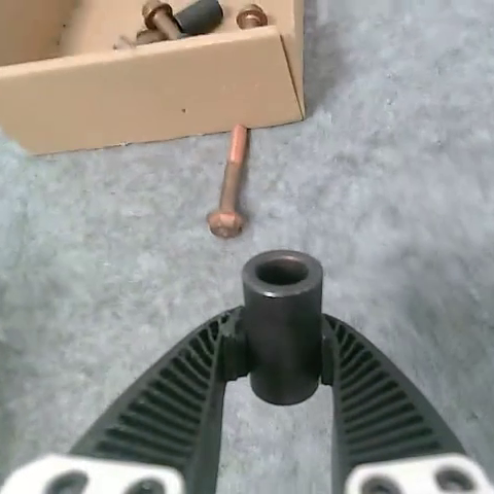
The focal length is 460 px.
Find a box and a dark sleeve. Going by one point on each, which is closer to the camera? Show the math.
Box: at (127, 86), depth ≈ 25.5 cm
Dark sleeve: at (281, 320), depth ≈ 11.3 cm
Compare the depths: 11.3 < 25.5
Closer: dark sleeve
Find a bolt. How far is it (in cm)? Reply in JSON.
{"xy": [226, 185], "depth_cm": 26.2}
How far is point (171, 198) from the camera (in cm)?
27.9
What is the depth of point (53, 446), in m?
0.228
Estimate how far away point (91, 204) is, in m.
0.287
